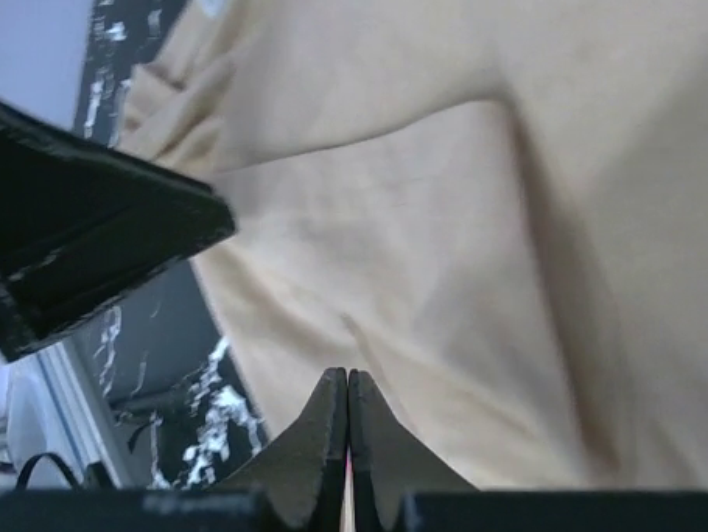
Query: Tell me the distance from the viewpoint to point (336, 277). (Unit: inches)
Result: 7.9in
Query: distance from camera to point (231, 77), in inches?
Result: 9.8in
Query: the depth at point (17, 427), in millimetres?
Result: 639mm
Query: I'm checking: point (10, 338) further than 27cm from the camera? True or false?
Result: false
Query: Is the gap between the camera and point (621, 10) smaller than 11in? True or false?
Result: true
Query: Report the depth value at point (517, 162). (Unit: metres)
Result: 0.149m
